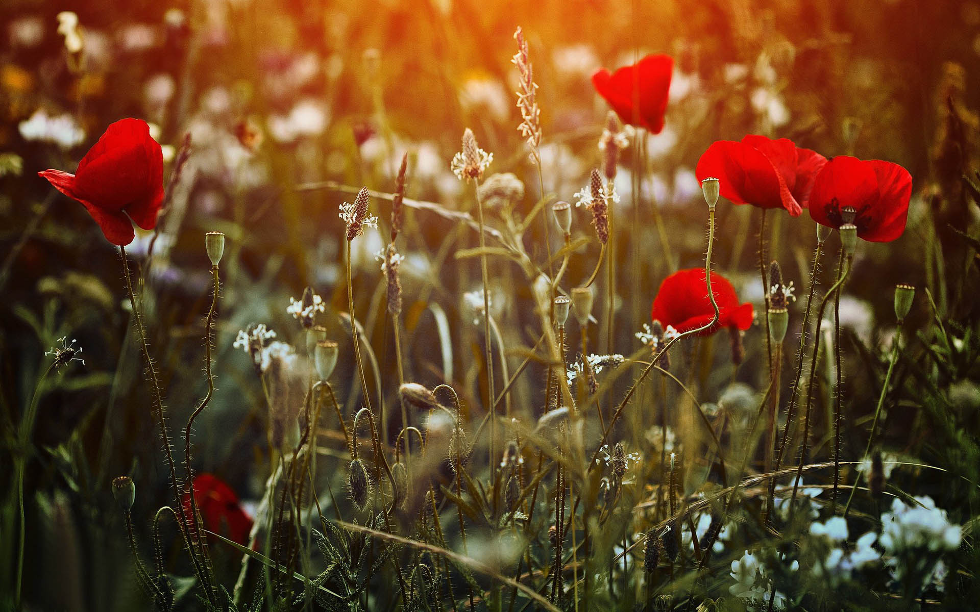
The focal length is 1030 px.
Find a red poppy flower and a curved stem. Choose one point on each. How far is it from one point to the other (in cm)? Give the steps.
Red poppy flower: pixel (762, 171), depth ≈ 51.2 cm
Curved stem: pixel (877, 410), depth ≈ 49.2 cm
Gap across the image ≈ 12.7 cm
Depth gap = 51.2 - 49.2 = 2.0 cm
Straight-line distance = √(gap across the image² + depth gap²) = √(12.7² + 2.0²) = 12.9 cm
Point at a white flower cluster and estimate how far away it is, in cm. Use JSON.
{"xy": [757, 583], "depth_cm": 48.6}
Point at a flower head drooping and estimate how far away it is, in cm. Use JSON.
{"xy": [118, 180], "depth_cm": 49.7}
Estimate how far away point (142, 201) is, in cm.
51.7
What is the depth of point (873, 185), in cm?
50.3
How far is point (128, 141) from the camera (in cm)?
49.7
